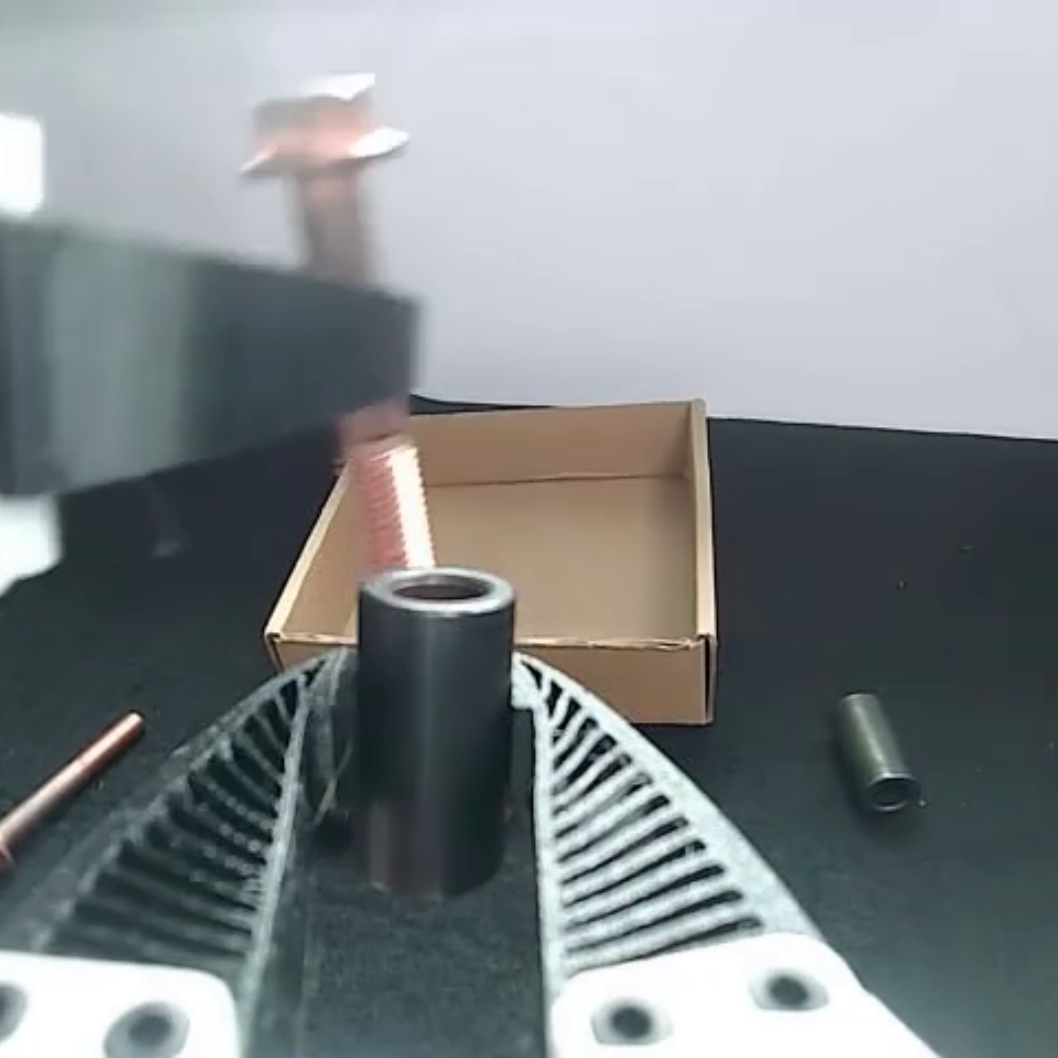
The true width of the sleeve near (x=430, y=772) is 0.019 m.
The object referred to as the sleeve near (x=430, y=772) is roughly 0.040 m long.
